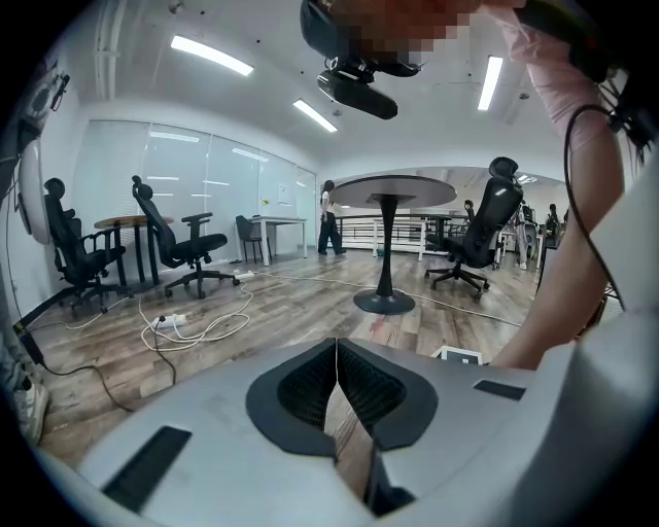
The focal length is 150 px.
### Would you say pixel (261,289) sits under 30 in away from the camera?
nope

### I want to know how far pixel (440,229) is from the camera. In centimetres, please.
115.5 cm

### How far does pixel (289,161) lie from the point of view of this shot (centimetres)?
340.0 cm

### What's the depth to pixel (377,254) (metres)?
3.201 m

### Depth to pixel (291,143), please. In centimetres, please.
332.0 cm

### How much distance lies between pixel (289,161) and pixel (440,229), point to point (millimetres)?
3770 mm

